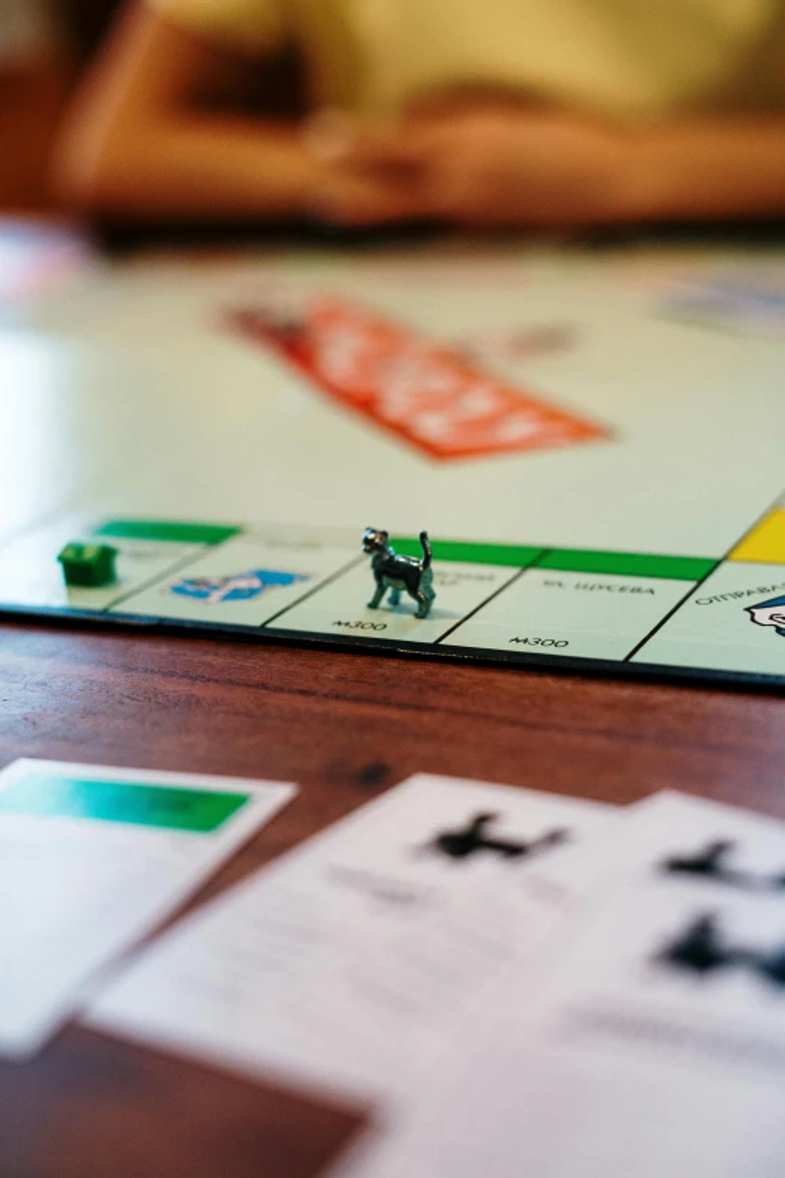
How far is the white playing card near [357, 939] from me, looking through this camera (centimetres)?
Around 32 centimeters.
Let me know the length of the white playing card near [357, 939]. (in centimetres)
Around 8 centimeters.
